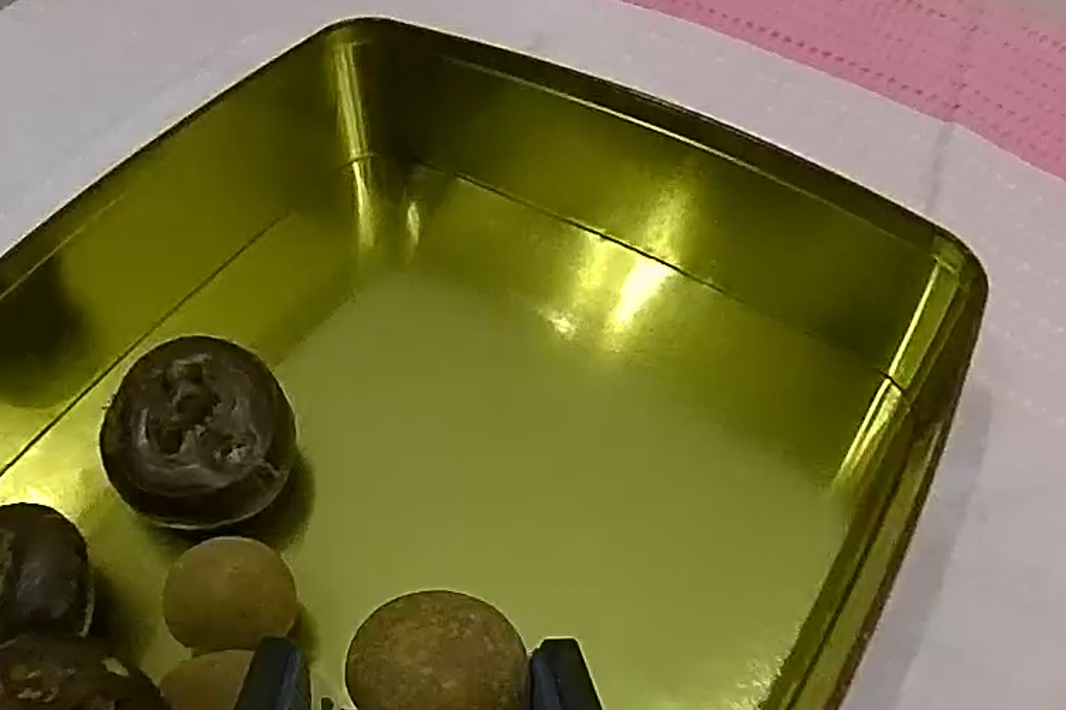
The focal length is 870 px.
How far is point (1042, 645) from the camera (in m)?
0.146
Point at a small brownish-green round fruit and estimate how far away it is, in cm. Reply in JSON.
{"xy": [438, 666], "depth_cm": 11.1}
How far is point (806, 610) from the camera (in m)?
0.158
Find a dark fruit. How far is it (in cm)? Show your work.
Pixel: (194, 436)
Edges: (159, 521), (245, 349)
Apparent size = sqrt((245 - 159)**2 + (521 - 349)**2) = 192 px
True size ~ 4.0 cm
Depth = focal length * true size / apparent size = 870 * 4.0 / 192 = 18.1 cm
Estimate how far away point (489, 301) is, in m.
0.212
